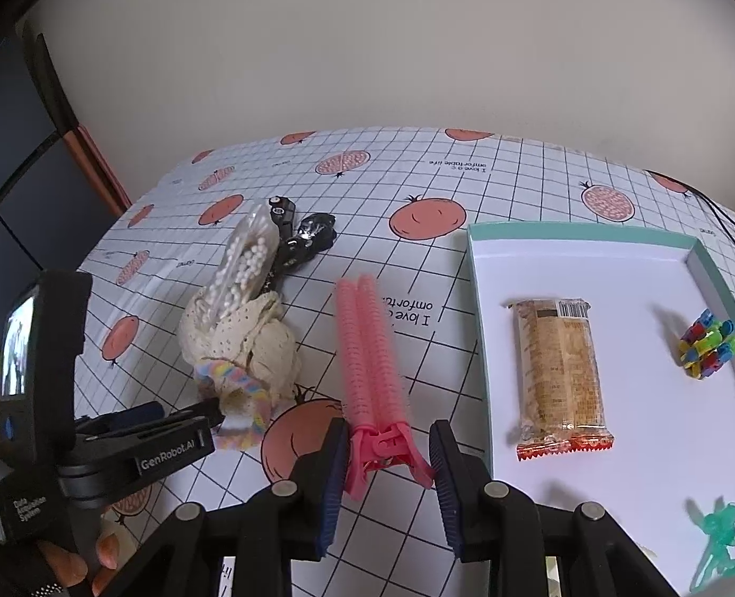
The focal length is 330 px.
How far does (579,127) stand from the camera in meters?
0.331

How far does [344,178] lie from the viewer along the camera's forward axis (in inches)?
14.71

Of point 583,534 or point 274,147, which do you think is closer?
point 583,534

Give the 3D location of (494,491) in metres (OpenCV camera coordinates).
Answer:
(0.032, 0.048, 0.067)

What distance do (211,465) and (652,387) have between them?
30.1 cm

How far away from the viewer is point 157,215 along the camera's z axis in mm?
494

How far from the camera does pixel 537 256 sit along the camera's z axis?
0.228 metres

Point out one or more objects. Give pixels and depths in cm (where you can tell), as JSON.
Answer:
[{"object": "pomegranate-print tablecloth", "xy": [433, 181], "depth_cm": 33.0}, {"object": "small multicoloured plastic block toy", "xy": [706, 350]}, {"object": "cream knitted cloth", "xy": [245, 340], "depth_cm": 19.9}, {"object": "wrapped snack bar", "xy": [560, 372], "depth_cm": 14.7}, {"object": "black metal clip", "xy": [301, 234], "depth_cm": 27.1}, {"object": "pink ribbed hair-roller clip", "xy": [372, 361], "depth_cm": 13.5}]

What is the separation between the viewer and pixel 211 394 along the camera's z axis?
0.193 metres

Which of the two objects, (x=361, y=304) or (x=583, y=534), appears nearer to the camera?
(x=583, y=534)

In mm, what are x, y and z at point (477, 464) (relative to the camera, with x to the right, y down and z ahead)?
(32, 48, 82)

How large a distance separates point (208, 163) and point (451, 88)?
48.2 cm

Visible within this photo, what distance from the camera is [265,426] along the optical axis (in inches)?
7.62

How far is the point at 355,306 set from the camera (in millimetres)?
161

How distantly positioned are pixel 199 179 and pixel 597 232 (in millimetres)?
618

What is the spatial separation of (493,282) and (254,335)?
16.9 cm

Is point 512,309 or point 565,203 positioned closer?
point 512,309

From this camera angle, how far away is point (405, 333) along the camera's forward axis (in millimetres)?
217
